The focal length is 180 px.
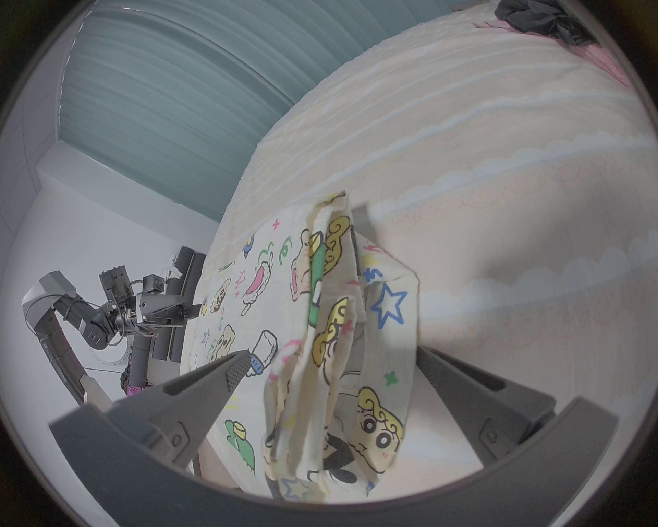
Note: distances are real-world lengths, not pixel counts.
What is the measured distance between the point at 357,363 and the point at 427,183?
130 millimetres

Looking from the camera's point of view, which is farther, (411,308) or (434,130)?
(434,130)

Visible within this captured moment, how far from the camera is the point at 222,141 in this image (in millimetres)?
1164

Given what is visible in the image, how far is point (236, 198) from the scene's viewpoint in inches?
25.53

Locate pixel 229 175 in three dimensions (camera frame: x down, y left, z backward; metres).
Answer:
(-0.863, 0.956, -1.475)

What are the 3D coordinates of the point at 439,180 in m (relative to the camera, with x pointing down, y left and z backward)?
(-0.059, -0.078, -0.105)

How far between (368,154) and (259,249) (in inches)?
5.87

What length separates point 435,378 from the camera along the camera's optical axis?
0.064m

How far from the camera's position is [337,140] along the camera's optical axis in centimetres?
23.5

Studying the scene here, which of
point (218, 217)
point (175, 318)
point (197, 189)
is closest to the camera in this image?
point (175, 318)

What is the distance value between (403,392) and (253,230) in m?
0.340

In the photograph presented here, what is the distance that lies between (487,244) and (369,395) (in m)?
0.104

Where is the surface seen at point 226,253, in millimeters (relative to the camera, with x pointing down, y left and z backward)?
(-28, 264, -418)

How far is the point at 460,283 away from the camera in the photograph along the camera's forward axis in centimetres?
7.9

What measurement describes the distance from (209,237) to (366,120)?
2234 mm

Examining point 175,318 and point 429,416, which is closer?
point 429,416

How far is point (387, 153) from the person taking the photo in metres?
0.151

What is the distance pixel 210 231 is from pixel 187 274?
0.594m

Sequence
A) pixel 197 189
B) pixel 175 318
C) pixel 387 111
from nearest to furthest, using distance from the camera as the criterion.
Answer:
pixel 387 111 < pixel 175 318 < pixel 197 189

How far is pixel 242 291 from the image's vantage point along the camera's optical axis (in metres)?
0.156

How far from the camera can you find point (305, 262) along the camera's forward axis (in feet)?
0.283

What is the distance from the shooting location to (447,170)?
10.2cm
